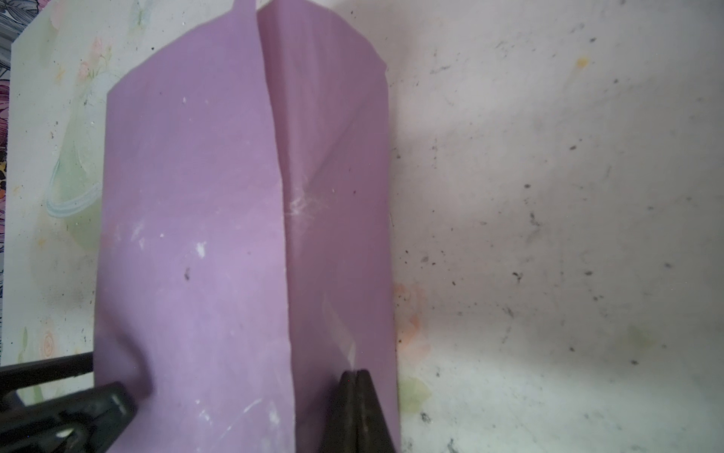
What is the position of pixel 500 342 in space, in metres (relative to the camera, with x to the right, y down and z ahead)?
(0.072, 0.047, 0.124)

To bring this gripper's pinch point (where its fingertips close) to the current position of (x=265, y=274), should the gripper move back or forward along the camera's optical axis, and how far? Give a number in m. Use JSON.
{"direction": "back", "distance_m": 0.017}

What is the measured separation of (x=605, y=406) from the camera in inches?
4.25

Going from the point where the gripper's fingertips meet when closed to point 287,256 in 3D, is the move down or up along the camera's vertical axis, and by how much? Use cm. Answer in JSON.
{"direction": "up", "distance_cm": 4.6}

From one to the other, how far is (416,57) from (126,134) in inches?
6.11

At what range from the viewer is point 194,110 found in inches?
3.78

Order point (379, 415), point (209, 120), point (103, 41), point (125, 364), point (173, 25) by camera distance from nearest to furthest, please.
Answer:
point (379, 415) < point (209, 120) < point (125, 364) < point (173, 25) < point (103, 41)

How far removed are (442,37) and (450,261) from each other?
11.7cm

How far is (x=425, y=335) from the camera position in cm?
13.9

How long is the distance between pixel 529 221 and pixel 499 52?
82 millimetres

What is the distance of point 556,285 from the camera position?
0.116 metres

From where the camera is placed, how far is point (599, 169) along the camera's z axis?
0.366 feet

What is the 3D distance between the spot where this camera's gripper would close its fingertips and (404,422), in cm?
7.1

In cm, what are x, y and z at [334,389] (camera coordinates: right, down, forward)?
(-0.7, 4.7, 8.5)

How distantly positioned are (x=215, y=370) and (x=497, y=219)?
0.446 feet

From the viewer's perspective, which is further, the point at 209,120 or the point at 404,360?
the point at 404,360

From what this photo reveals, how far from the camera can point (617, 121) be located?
110 millimetres

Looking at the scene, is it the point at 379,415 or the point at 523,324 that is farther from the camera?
the point at 523,324

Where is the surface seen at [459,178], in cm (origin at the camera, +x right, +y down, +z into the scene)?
(5.5, -3.1, 13.5)

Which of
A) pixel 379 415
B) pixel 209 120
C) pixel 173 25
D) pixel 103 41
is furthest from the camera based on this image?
pixel 103 41

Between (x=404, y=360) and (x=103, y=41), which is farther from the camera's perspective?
(x=103, y=41)

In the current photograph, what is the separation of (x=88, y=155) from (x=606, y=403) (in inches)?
19.72

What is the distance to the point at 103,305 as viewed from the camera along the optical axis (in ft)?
0.409

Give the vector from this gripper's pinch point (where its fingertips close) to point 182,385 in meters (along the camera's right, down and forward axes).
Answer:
(-0.064, 0.001, 0.001)

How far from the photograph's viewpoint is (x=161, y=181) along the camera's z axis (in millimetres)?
104

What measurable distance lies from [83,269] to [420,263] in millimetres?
395

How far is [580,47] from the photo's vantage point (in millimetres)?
116
